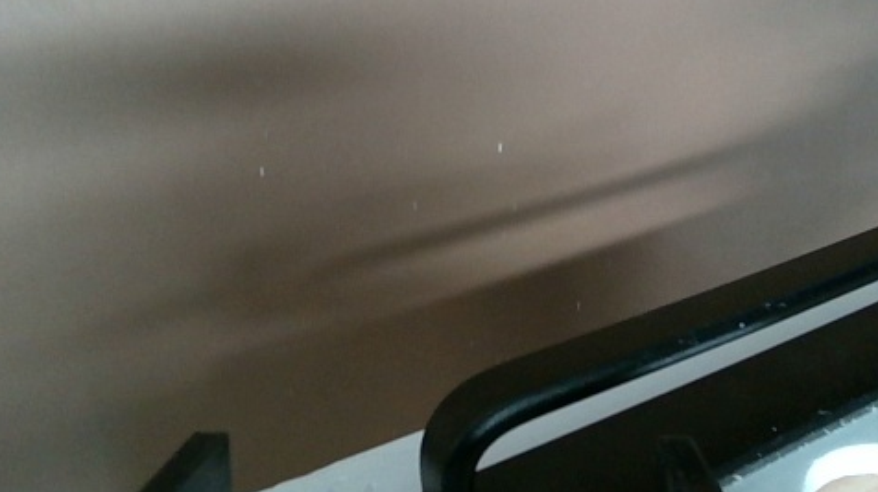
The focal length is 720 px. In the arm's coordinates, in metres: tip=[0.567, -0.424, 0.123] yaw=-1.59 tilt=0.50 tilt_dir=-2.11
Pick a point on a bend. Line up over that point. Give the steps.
Bend: pixel (454, 468)
Where the gripper would land: (442, 451)
Error right in the picture: about -0.004 m
Error up in the picture: about 0.010 m (measured parallel to the ground, though from here the point appears below the landing spot)
Picture right, in the arm's axes = (cos(yaw), sin(yaw)) = (cos(-1.59), sin(-1.59)) = (-0.019, -1.000)
Picture up, in the arm's axes = (-sin(yaw), cos(yaw)) = (1.000, -0.019)
Move = error right * picture right + error up * picture up = -0.004 * (-0.019, -1.000) + 0.010 * (1.000, -0.019) = (0.010, 0.004) m
Goal = tip + move = (0.567, -0.424) + (0.010, 0.004) = (0.577, -0.420) m
Distance to move = sqrt(0.010^2 + 0.004^2) = 0.011 m
Lined up before moving (within 0.02 m)? 0.011 < 0.02, so yes
